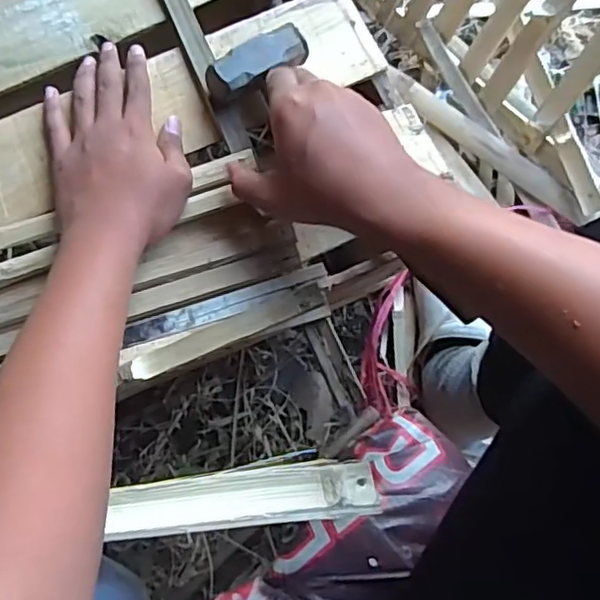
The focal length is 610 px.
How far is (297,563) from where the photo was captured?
0.562 m

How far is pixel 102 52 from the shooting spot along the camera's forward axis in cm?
48.7

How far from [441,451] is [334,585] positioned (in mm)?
151

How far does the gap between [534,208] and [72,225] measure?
0.622 m

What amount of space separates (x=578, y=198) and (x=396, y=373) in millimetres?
311

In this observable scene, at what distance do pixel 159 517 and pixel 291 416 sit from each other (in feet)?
1.247

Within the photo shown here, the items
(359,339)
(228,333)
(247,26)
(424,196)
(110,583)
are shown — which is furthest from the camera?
(359,339)

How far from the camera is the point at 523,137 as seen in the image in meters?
0.818

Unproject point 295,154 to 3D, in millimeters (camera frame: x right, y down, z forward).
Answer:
(-3, -94, 389)

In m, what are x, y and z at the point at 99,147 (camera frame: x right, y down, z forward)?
(-0.153, -0.117, 0.444)

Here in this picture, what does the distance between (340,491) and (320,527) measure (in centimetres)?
13.9

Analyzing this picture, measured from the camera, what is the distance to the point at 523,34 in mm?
732

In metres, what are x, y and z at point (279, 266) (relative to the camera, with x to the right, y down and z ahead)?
(-0.017, -0.026, 0.461)

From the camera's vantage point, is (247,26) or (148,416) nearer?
(247,26)

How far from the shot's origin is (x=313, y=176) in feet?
1.266

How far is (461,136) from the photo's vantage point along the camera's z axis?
2.644 ft

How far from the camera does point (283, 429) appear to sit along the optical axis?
2.629 feet

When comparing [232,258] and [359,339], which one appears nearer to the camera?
[232,258]

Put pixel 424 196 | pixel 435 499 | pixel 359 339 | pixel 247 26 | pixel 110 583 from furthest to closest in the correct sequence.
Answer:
pixel 359 339
pixel 110 583
pixel 435 499
pixel 247 26
pixel 424 196

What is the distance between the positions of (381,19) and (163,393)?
1.958ft

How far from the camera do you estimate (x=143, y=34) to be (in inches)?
19.27

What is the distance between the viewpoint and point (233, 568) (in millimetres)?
730

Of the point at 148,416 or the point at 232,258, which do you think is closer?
the point at 232,258
